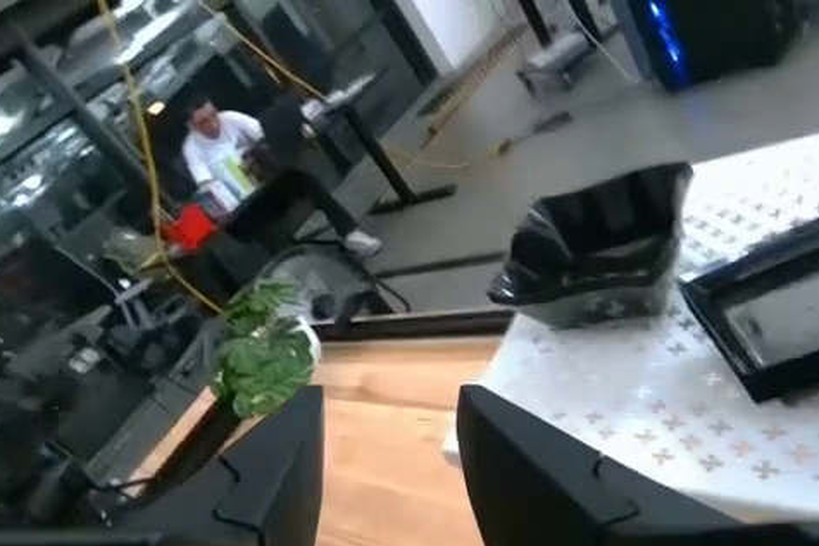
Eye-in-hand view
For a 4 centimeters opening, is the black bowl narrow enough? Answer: No.
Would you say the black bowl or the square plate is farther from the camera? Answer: black bowl
